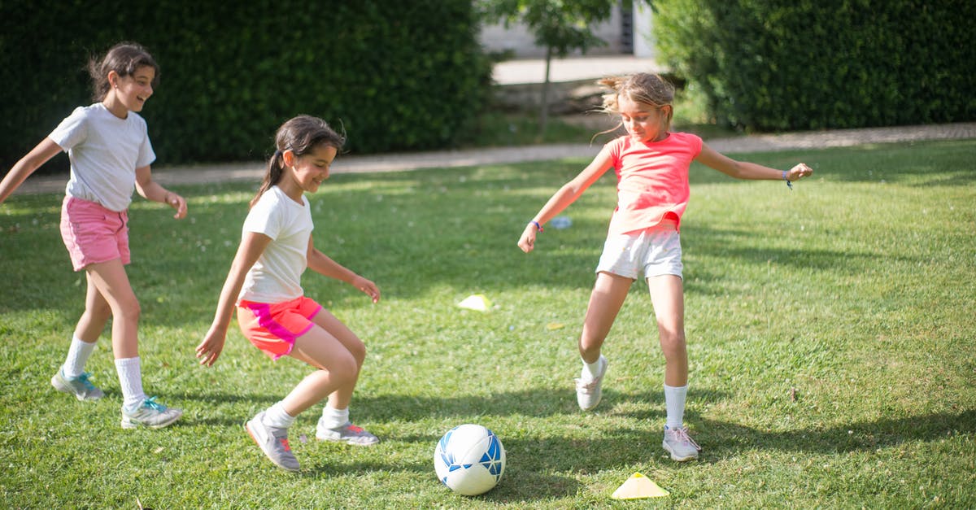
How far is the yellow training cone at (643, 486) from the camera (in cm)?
333.4
